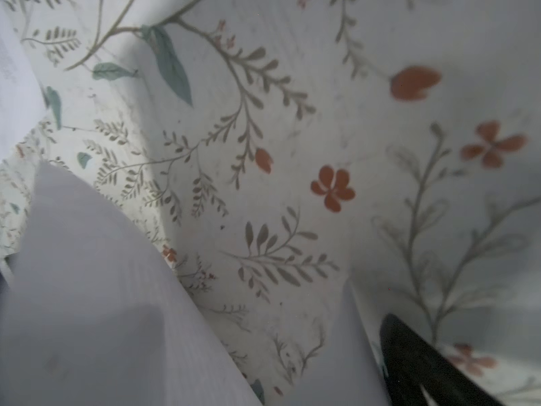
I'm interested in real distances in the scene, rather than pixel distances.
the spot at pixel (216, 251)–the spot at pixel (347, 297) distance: 76 mm
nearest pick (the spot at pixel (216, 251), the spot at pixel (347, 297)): the spot at pixel (347, 297)
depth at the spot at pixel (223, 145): 106 mm
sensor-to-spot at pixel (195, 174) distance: 121 mm
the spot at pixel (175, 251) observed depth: 158 mm
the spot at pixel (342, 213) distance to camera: 90 mm
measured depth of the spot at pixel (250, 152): 100 mm
